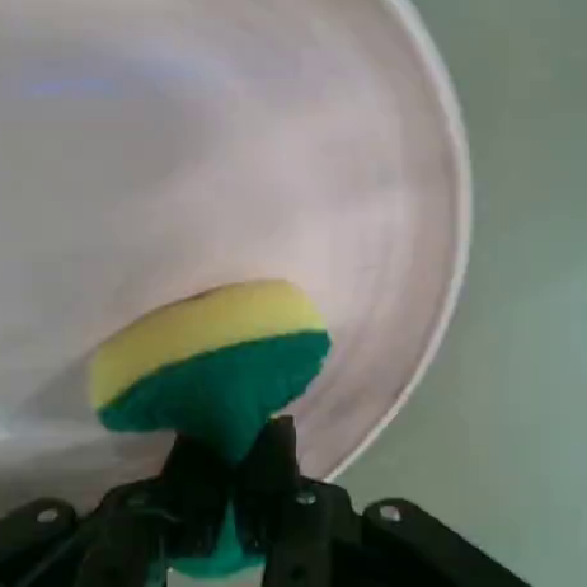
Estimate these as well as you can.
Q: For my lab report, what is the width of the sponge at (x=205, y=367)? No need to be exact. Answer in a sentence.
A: The breadth of the sponge at (x=205, y=367) is about 46 mm.
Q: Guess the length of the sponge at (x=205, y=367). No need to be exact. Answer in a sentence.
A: The estimate for the length of the sponge at (x=205, y=367) is 68 mm.
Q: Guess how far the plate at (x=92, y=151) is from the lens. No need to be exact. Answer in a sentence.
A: From the viewpoint of this photo, the plate at (x=92, y=151) is 120 mm away.
